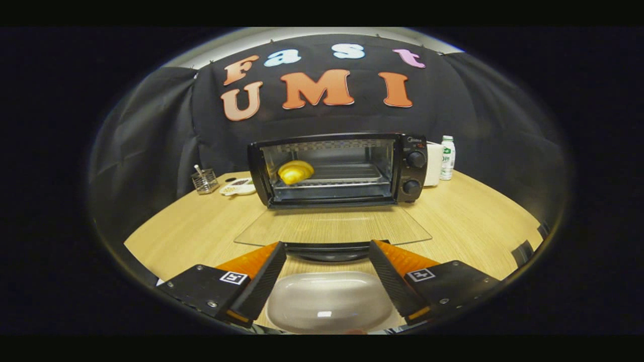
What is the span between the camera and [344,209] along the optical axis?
0.358 metres

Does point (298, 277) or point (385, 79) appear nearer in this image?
point (298, 277)

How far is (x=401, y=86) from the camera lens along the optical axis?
24.47 inches

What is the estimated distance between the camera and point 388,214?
315 mm

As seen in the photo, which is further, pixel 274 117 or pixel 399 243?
pixel 274 117

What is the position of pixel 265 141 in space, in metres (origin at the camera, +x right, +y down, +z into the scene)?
(-0.118, -0.095, 0.291)

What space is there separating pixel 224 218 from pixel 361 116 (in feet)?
2.480

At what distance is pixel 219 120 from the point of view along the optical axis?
785 mm

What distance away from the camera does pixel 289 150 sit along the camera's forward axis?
0.316 m

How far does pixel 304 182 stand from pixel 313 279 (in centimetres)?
25.0

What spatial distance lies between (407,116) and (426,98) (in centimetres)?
18.9

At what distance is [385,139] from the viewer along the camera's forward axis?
0.933ft

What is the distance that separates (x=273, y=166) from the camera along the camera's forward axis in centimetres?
36.2

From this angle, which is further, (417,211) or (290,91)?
(290,91)

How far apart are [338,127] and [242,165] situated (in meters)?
0.620

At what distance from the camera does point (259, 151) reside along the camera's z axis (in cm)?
30.2

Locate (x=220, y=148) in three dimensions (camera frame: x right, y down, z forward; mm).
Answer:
(-691, -268, 860)
